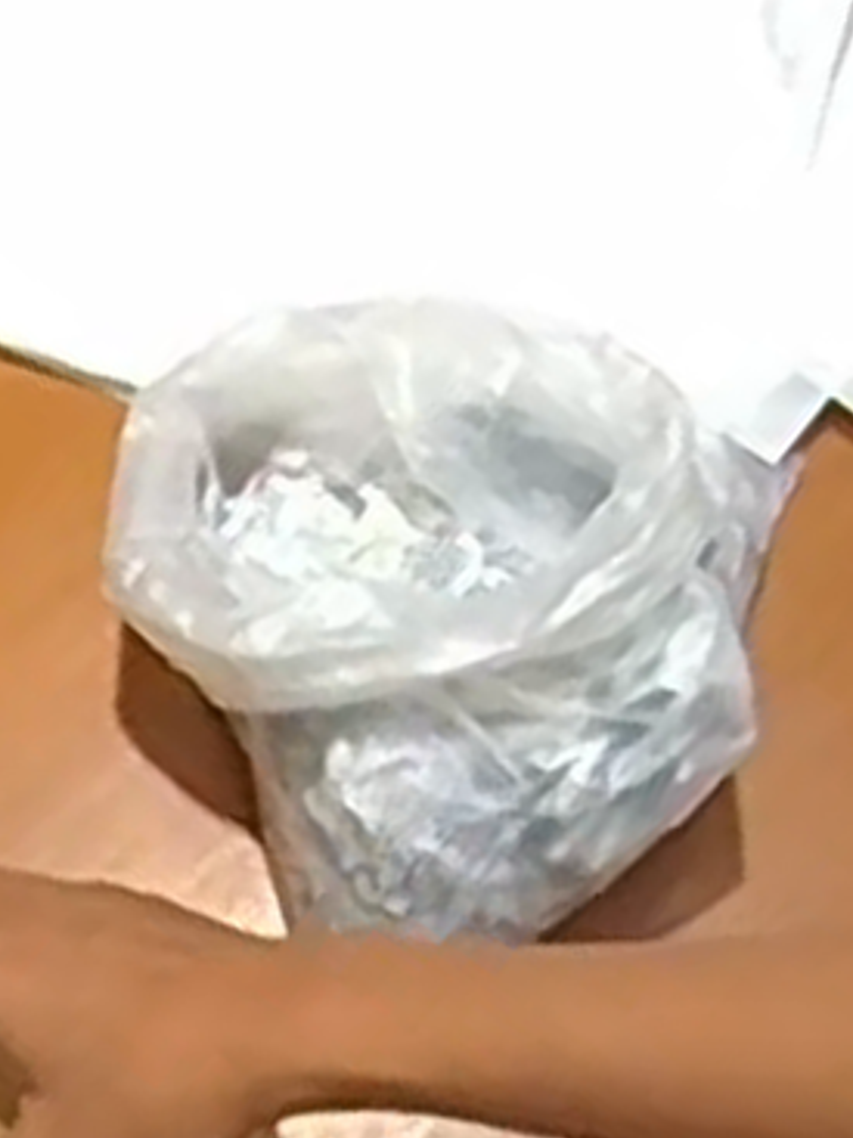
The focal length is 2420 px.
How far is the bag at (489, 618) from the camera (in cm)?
69.9
